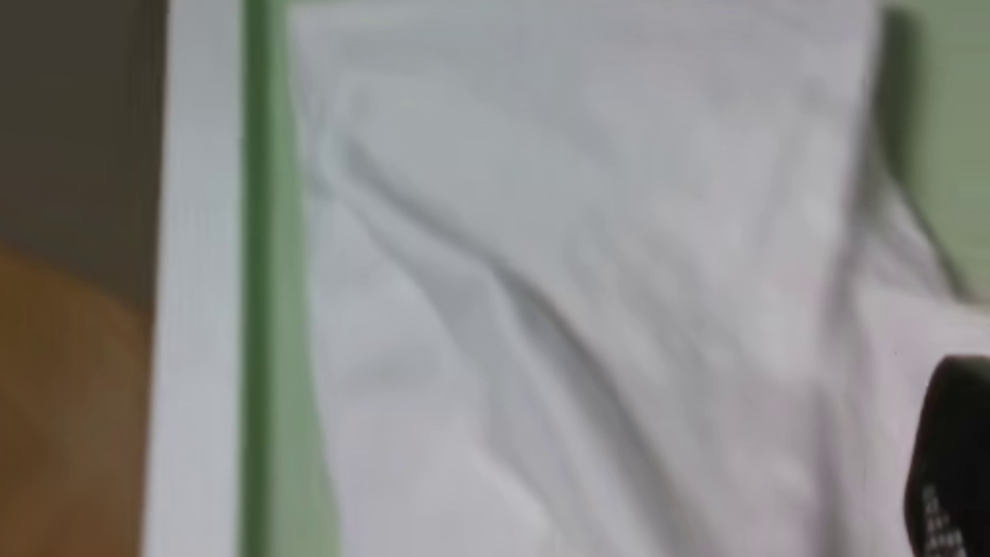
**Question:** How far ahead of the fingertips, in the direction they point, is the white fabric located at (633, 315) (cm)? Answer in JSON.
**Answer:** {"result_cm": 20.3}

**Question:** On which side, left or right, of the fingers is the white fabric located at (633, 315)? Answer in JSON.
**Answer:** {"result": "right"}

